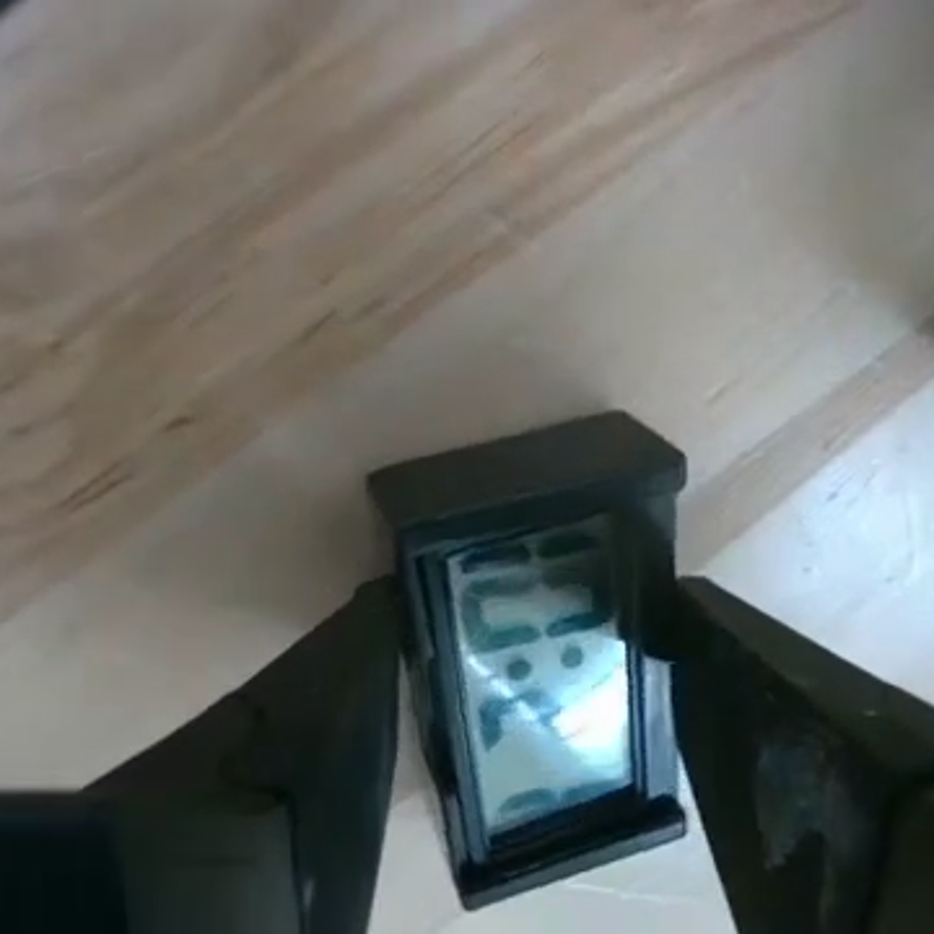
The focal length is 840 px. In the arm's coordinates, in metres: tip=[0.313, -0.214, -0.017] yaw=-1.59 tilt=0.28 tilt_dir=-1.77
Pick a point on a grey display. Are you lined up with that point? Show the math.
Grey display: pixel (530, 520)
Going straight down, the gripper lands at: (540, 622)
Gap right in the image ≈ -0.007 m
Gap up in the image ≈ 0.024 m
Image right, in the arm's axes = (cos(yaw), sin(yaw)) = (cos(-1.59), sin(-1.59)) = (-0.019, -1.000)
Image up, in the arm's axes = (-sin(yaw), cos(yaw)) = (1.000, -0.019)
Move = gap right × image right + gap up × image up = -0.007 × (-0.019, -1.000) + 0.024 × (1.000, -0.019) = (0.024, 0.007) m
Goal = tip + move = (0.313, -0.214) + (0.024, 0.007) = (0.337, -0.207) m
Distance to move = √(0.024² + 0.007²) = 0.025 m
Lined up (within 0.02 m)? 0.025 ≥ 0.02, so no
